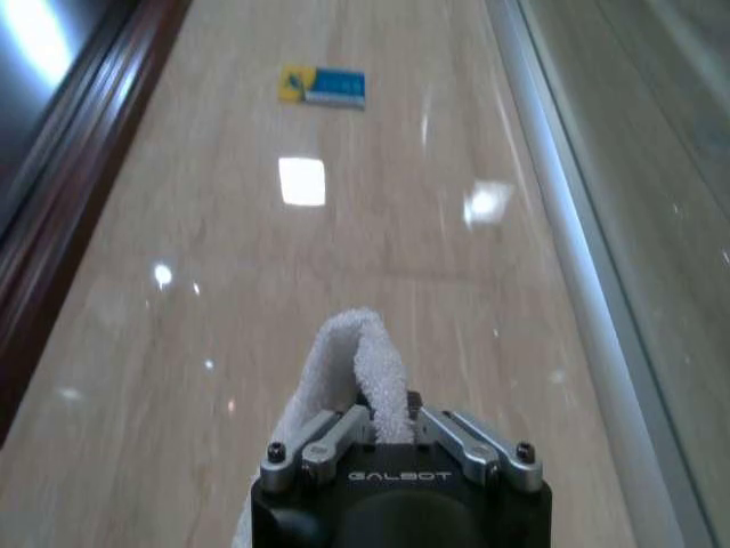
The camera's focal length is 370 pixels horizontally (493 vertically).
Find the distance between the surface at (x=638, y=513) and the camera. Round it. approximately 12 inches
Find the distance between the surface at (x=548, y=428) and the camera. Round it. approximately 13 inches
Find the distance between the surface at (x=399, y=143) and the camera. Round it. approximately 20 inches
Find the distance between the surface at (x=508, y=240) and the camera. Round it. approximately 17 inches
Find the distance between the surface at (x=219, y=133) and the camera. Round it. approximately 19 inches
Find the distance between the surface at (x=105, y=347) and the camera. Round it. approximately 13 inches
